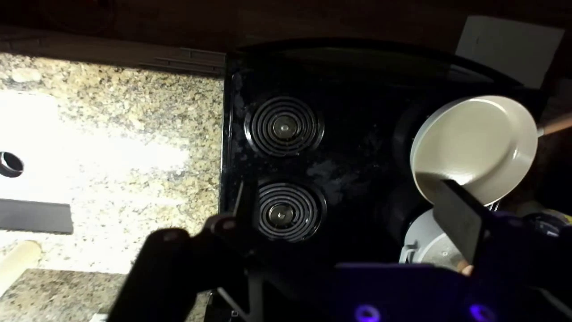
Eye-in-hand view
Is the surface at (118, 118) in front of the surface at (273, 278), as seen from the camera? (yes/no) No.
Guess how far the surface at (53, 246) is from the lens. 83.5 cm.
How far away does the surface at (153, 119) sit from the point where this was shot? 70.3 cm.
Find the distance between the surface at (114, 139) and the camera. 71.8 cm.
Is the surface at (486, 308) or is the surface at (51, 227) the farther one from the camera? The surface at (51, 227).
